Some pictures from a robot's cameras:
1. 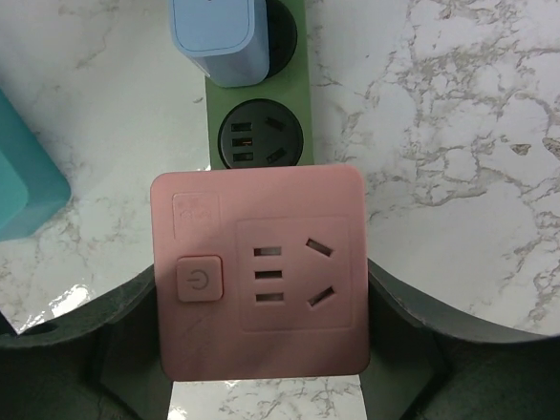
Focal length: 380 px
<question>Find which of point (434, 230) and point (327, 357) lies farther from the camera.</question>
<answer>It's point (434, 230).</answer>
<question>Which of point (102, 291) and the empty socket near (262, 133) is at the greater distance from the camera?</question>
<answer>Point (102, 291) is farther.</answer>
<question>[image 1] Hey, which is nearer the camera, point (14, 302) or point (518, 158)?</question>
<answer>Point (518, 158) is the nearer one.</answer>
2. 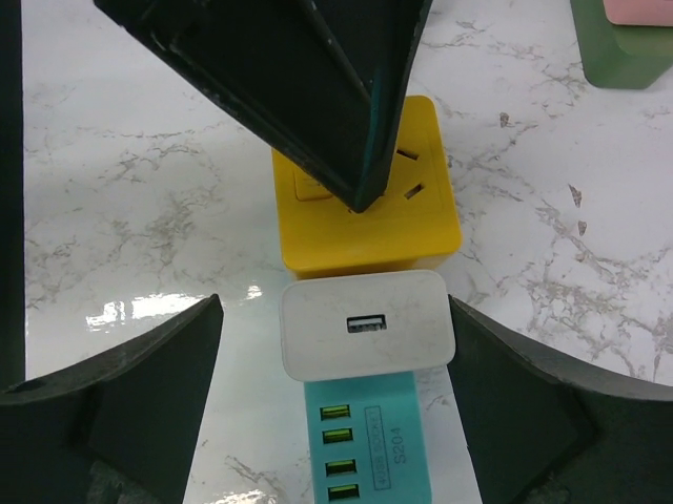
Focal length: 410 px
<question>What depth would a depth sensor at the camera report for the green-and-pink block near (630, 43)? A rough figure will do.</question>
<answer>Approximately 9 inches.</answer>
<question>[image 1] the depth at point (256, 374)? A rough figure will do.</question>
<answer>That's 4 inches.</answer>
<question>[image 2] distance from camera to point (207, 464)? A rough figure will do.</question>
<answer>About 8 inches from the camera.</answer>
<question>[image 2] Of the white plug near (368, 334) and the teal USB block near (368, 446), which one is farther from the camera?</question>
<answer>It would be the teal USB block.</answer>
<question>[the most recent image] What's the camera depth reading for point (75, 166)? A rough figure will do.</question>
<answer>Depth: 9 inches.</answer>
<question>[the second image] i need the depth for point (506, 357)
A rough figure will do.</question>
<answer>4 inches or so.</answer>
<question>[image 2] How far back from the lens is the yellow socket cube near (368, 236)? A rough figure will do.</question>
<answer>Approximately 5 inches.</answer>
